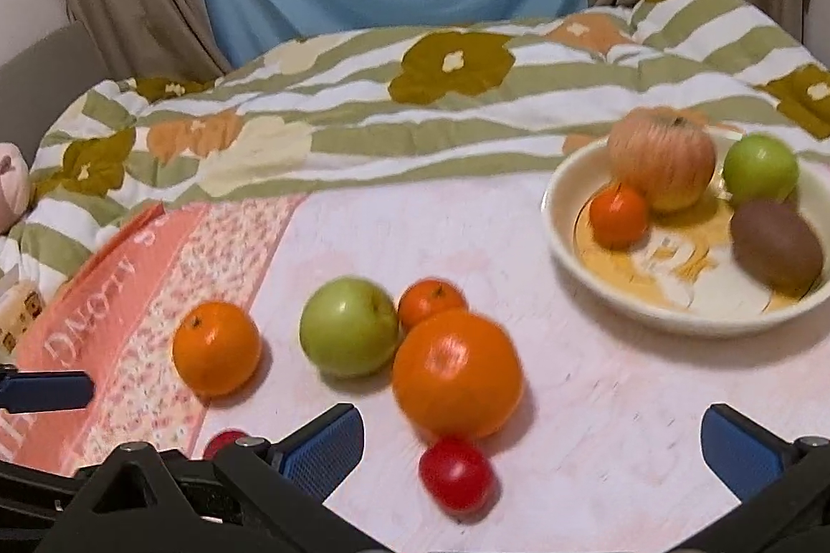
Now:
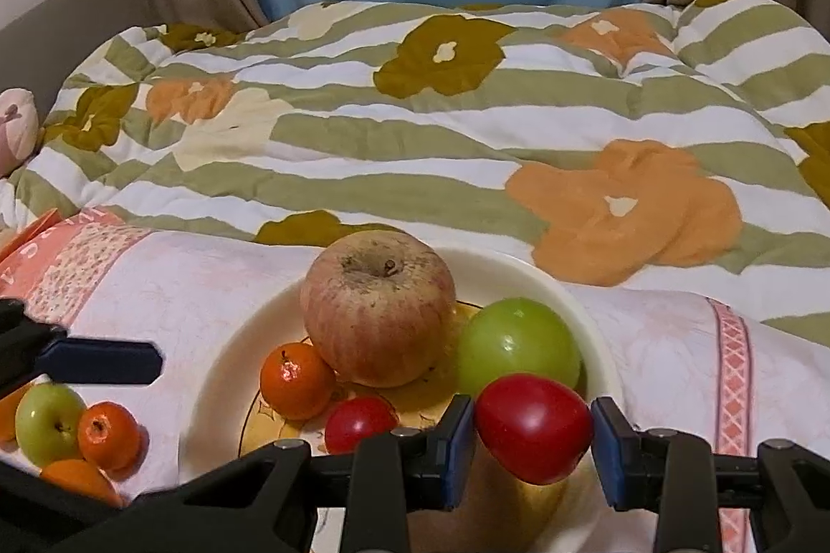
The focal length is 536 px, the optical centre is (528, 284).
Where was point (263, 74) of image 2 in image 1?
[269, 103]
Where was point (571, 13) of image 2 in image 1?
[537, 23]
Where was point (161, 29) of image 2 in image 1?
[131, 82]
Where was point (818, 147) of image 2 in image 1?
[783, 95]
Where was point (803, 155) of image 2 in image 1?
[776, 101]
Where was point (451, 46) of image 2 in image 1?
[458, 56]
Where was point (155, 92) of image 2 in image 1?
[155, 133]
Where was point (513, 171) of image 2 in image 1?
[562, 142]
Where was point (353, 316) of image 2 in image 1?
[680, 145]
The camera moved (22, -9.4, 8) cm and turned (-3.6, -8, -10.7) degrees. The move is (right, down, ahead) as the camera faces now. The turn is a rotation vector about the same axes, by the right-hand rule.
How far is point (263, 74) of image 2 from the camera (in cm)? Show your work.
Match in image 1: (269, 103)
Lens distortion: too large to triangulate
Depth ≈ 92.8 cm
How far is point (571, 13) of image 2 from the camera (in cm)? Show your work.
Match in image 1: (537, 23)
Lens distortion: too large to triangulate
Depth ≈ 108.5 cm
